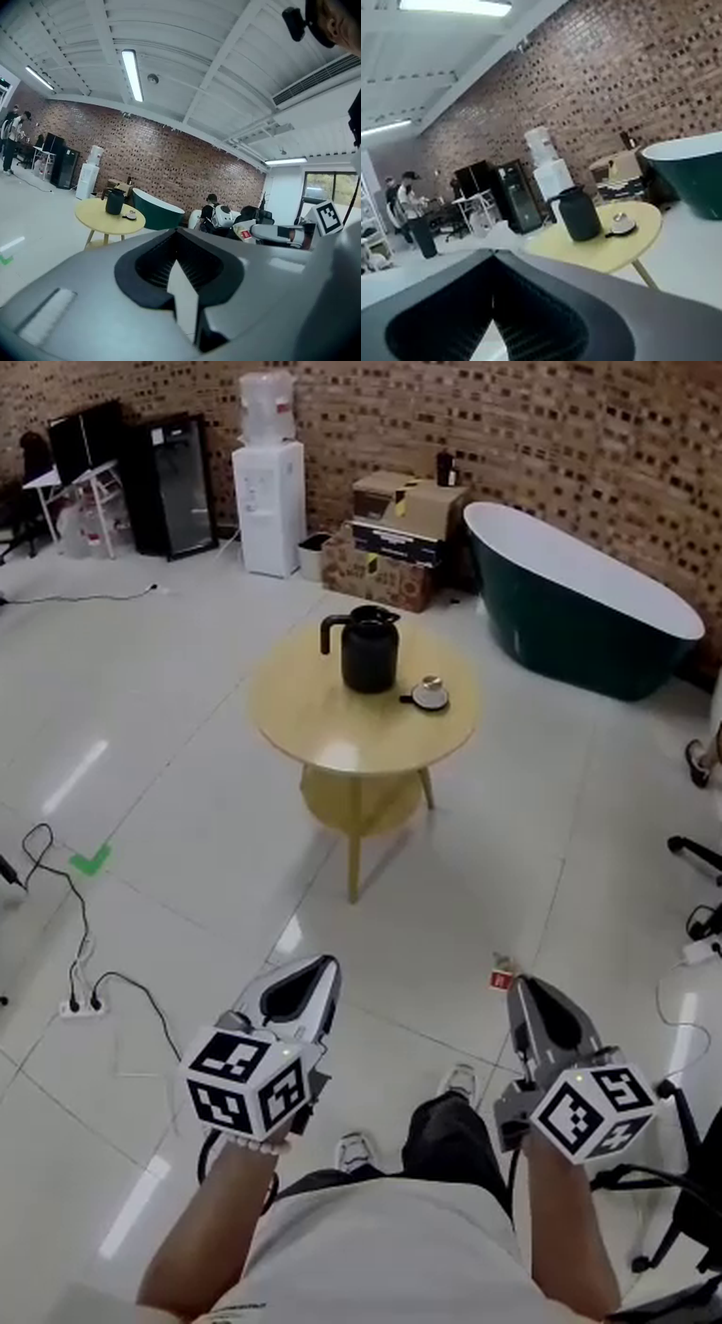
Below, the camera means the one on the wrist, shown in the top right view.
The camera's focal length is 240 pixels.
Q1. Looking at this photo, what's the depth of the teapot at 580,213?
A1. 0.933m

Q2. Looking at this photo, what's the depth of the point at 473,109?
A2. 3.902m

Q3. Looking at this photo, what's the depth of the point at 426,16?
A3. 2.041m

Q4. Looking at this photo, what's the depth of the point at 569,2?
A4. 2.313m

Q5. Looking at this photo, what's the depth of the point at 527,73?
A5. 3.011m

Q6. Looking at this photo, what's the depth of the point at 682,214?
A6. 2.245m

